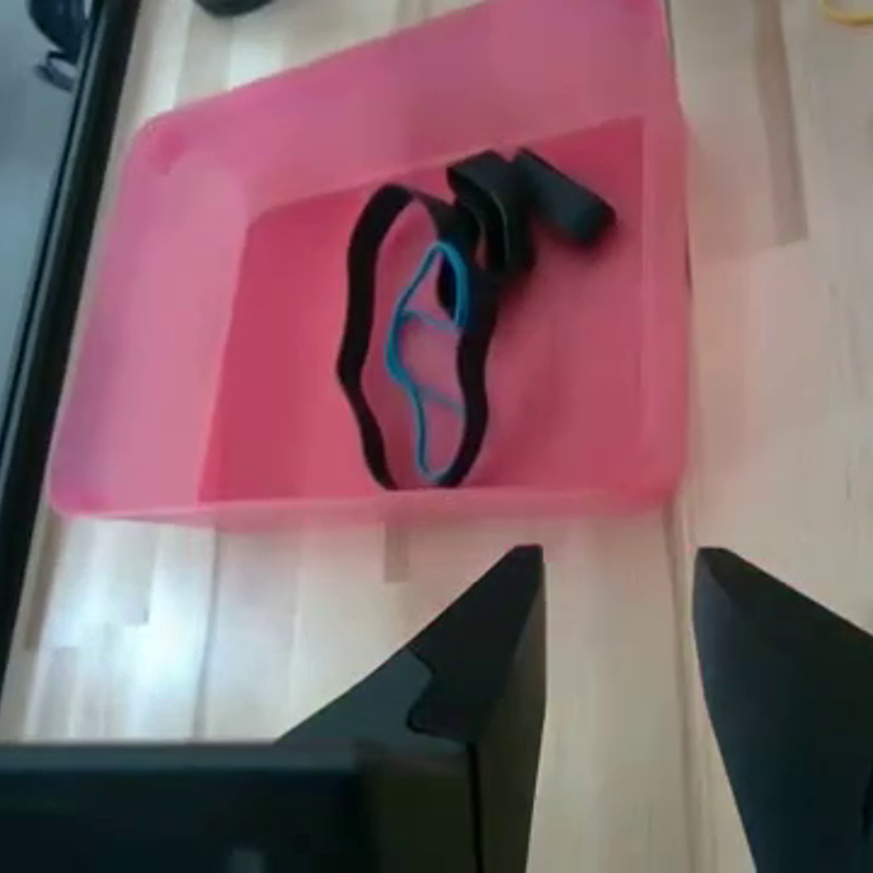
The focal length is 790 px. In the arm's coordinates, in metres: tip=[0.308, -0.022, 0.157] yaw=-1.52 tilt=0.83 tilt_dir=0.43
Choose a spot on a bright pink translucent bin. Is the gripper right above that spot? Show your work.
Bright pink translucent bin: at (207, 437)
Going straight down, the gripper lands at: (776, 689)
Error right in the image ≈ -0.250 m
Error up in the image ≈ 0.126 m
Image right, in the arm's axes = (cos(yaw), sin(yaw)) = (cos(-1.52), sin(-1.52)) = (0.051, -0.999)
Image up, in the arm's axes = (-sin(yaw), cos(yaw)) = (0.999, 0.051)
Move = error right × image right + error up × image up = -0.250 × (0.051, -0.999) + 0.126 × (0.999, 0.051) = (0.113, 0.256) m
New position = tip + move = (0.308, -0.022) + (0.113, 0.256) = (0.421, 0.234) m
Distance to move = √(0.113² + 0.256²) = 0.280 m
Lined up (within 0.02 m)? 0.280 ≥ 0.02, so no
